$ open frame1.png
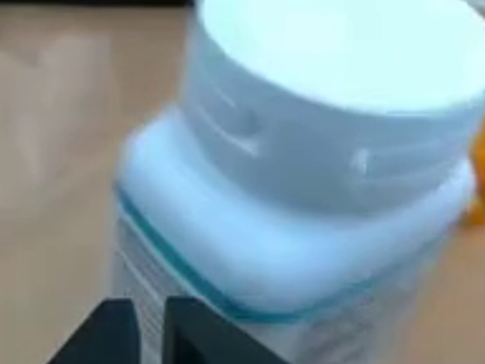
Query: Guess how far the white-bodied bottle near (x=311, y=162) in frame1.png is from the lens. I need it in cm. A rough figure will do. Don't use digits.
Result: ten centimetres
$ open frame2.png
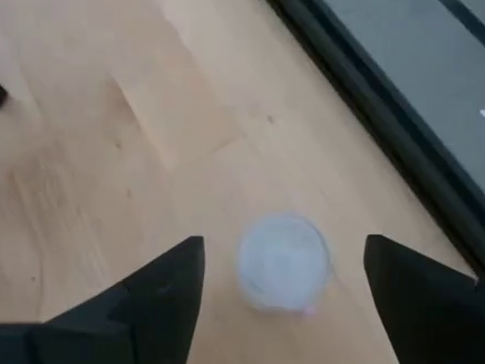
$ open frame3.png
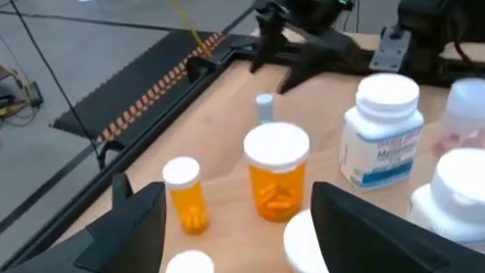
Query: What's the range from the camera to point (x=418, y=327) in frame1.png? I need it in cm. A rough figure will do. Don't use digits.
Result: nineteen centimetres
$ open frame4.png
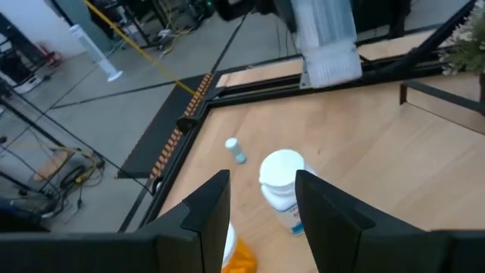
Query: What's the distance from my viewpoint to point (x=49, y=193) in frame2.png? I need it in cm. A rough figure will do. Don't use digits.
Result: nineteen centimetres
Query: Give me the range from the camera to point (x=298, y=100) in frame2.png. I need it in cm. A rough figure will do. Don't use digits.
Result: twenty-two centimetres
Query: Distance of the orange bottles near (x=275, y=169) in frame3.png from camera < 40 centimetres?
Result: yep
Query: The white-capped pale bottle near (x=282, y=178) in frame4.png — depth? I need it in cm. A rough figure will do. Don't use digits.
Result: twenty centimetres
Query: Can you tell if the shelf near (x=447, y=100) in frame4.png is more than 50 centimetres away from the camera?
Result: nope
